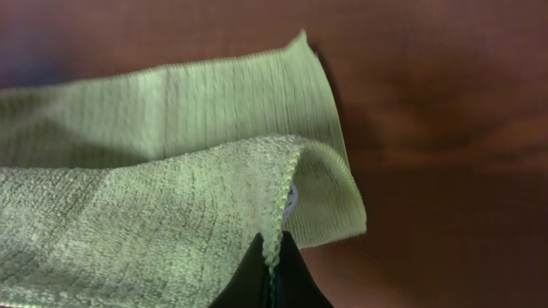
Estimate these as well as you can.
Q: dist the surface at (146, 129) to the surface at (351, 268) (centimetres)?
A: Approximately 17.3 centimetres.
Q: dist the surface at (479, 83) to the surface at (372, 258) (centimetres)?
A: Approximately 14.2 centimetres.
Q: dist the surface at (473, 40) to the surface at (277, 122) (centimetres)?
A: Approximately 15.6 centimetres.
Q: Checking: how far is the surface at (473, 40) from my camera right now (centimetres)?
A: That's 20.2 centimetres.
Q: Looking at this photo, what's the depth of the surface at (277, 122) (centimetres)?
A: Its depth is about 20.0 centimetres.
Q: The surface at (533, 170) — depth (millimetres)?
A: It's about 168 millimetres away.
